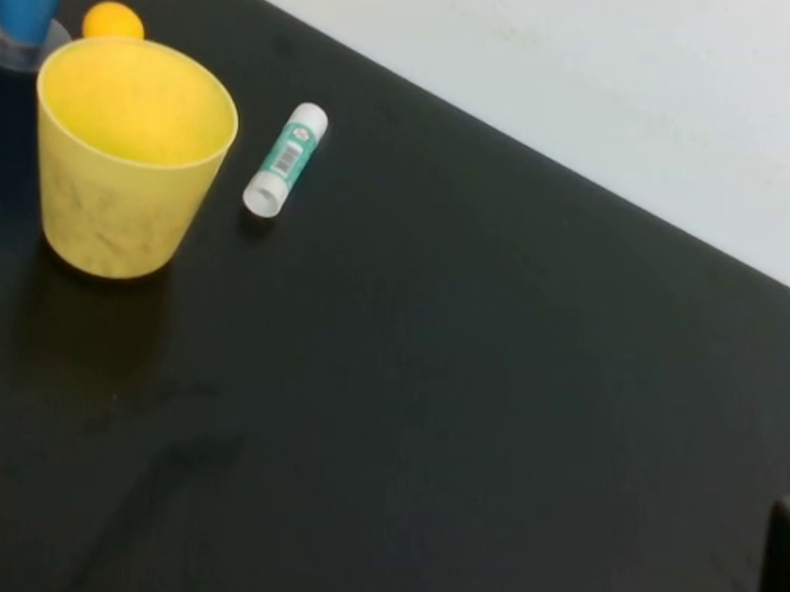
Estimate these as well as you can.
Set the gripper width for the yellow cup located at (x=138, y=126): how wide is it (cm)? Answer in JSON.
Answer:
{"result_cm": 7.2}
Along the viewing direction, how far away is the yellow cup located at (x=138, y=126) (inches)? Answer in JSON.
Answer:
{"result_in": 17.3}
